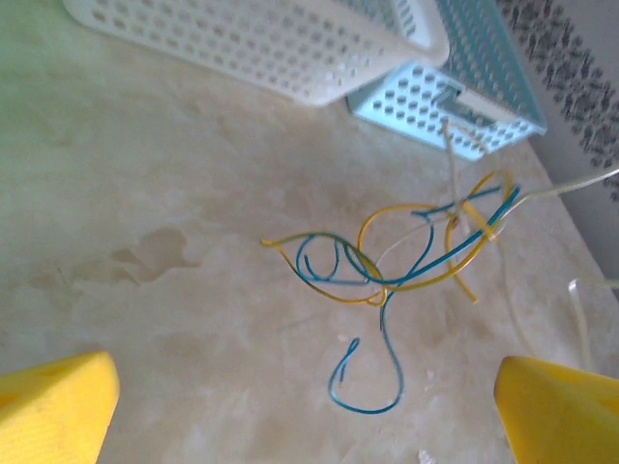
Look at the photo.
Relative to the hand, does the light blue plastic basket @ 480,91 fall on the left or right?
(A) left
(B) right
(B)
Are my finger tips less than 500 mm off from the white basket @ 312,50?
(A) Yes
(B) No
(A)
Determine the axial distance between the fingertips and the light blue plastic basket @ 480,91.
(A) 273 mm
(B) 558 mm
(A)
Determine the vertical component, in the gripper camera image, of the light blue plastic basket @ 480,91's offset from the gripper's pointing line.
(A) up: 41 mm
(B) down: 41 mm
(A)
